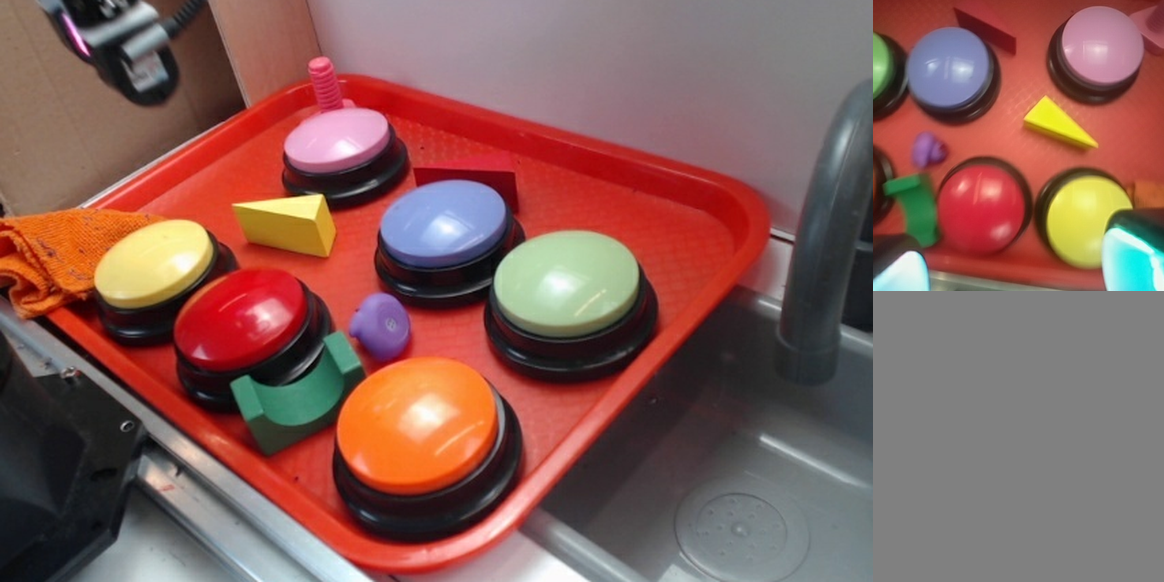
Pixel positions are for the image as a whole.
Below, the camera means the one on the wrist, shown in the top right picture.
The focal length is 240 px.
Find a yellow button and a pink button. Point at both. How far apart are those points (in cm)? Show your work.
Yellow button: pixel (1087, 220), depth ≈ 18.3 cm
Pink button: pixel (1102, 45), depth ≈ 19.6 cm
Difference in the image plane ≈ 14.5 cm
Depth difference = 19.6 − 18.3 = 1.3 cm
Distance = √(difference in the image plane² + depth difference²) = √(14.5² + 1.3²) = 14.6 cm
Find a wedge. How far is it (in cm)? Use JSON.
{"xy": [1058, 123], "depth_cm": 19.8}
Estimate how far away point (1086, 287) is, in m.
0.203
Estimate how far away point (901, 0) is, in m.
0.236
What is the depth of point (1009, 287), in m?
0.210
